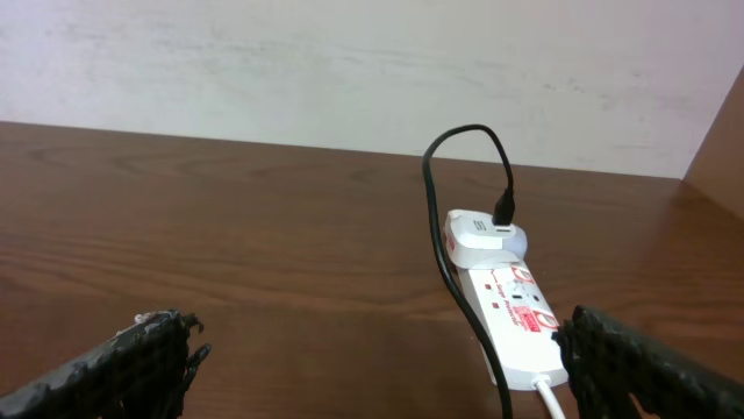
* **the white adapter at (486,246) ahead of fingertips along the approach axis:** 224 mm.
* **lateral correction for the white adapter at (486,246):** Right.
